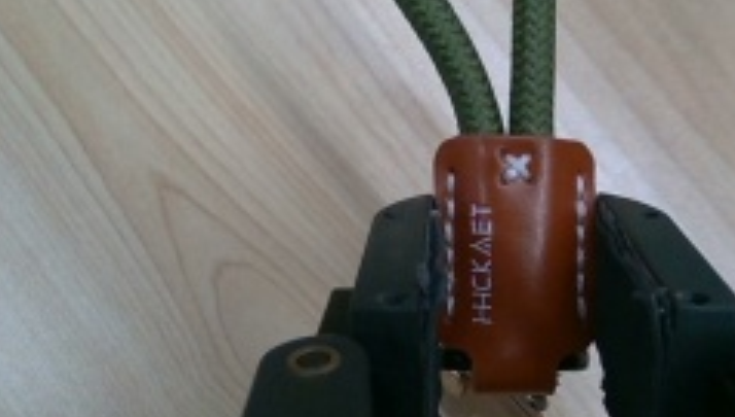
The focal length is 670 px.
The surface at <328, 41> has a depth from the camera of 20.1 centimeters.
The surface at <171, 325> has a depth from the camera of 19.4 centimeters.
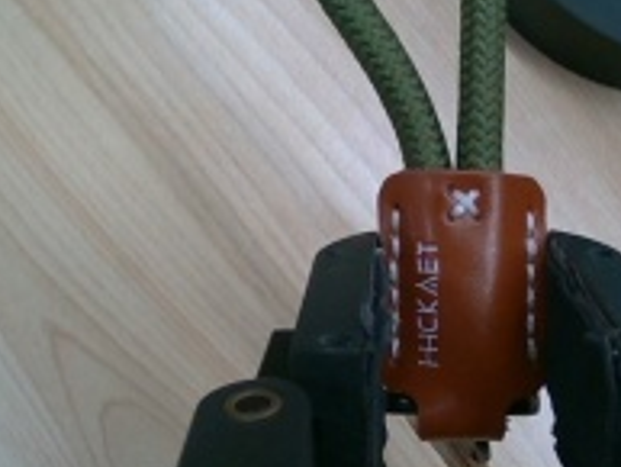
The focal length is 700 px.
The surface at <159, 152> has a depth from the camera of 24.0 centimeters.
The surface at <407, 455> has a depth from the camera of 21.6 centimeters.
